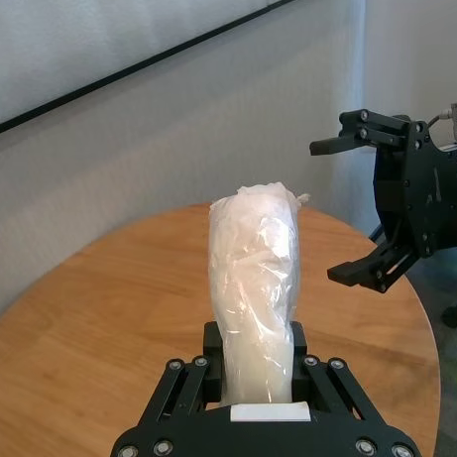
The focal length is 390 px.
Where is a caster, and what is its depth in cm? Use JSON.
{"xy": [454, 316], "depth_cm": 121.7}
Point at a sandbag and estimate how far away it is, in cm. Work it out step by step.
Pixel: (254, 280)
Edge pixels: (210, 290), (296, 297)
Span in the image = √((296 - 210)² + (297 - 290)²) = 86 px
Real span ≈ 3.6 cm
Depth = focal length × real span / span in the image = 390 × 3.6 / 86 = 16.3 cm
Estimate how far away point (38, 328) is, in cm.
55.5
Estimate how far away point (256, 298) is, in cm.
15.2
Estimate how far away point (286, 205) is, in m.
0.188
